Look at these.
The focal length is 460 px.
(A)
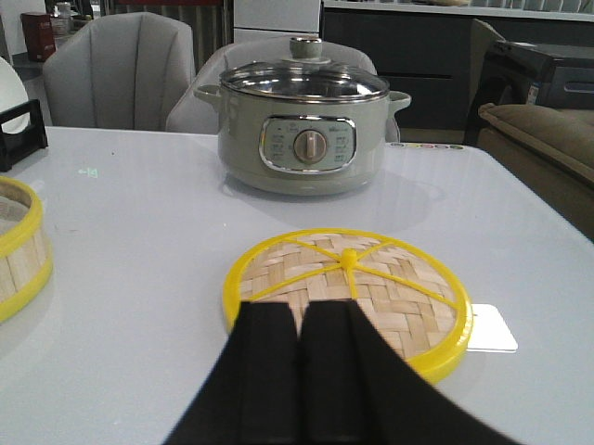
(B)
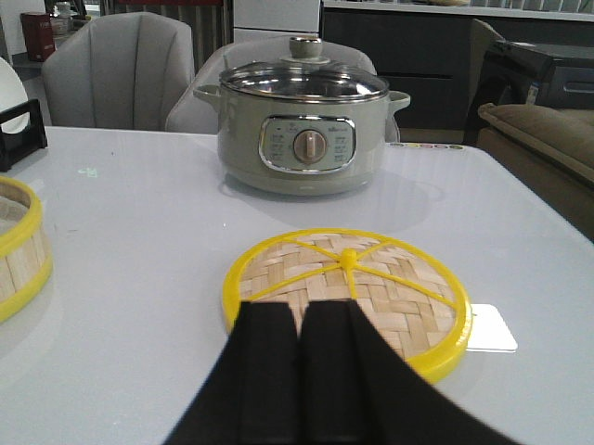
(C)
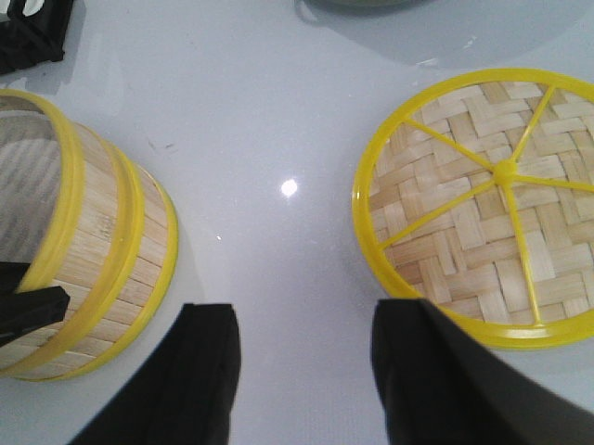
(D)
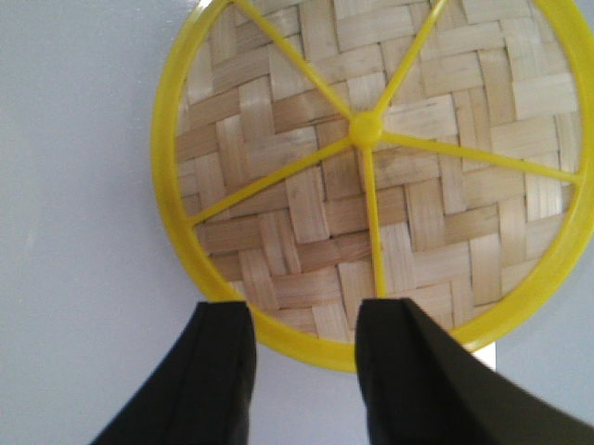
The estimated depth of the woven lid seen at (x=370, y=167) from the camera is 199 mm.
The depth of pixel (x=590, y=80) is 207 mm.
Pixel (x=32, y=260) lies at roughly 265 mm from the camera.
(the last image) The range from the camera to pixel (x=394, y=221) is 203 mm.
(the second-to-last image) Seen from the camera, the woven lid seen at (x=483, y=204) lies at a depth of 321 mm.
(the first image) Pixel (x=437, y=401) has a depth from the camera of 73 mm.
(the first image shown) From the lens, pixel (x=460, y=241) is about 550 mm away.
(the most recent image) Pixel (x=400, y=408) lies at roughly 78 mm from the camera.
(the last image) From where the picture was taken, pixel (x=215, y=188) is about 223 mm away.
